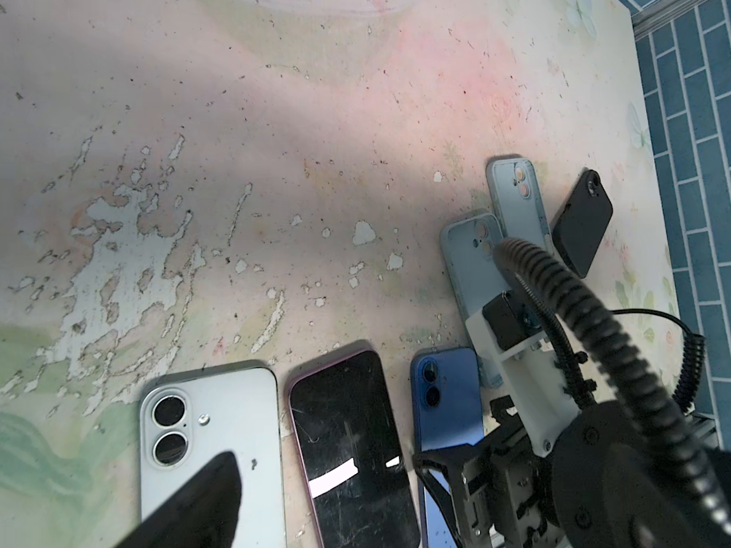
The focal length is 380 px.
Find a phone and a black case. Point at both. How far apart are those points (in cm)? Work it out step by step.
Phone: pixel (342, 415), depth: about 26.3 cm
Black case: pixel (582, 222), depth: about 50.1 cm
Gap across the image: about 29.7 cm
Depth gap = 50.1 - 26.3 = 23.8 cm
Distance = sqrt(gap across the image^2 + depth gap^2) = sqrt(29.7^2 + 23.8^2) = 38.1 cm
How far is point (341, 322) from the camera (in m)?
0.28
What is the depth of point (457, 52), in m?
0.41
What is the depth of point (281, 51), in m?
0.29
